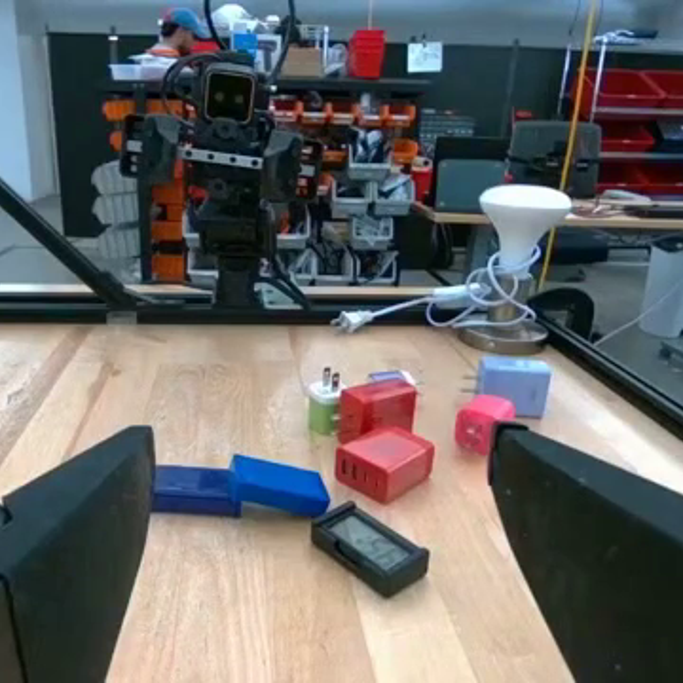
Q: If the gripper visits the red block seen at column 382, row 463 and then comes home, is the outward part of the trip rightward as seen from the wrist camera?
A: yes
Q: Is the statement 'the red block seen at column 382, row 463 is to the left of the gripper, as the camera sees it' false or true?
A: false
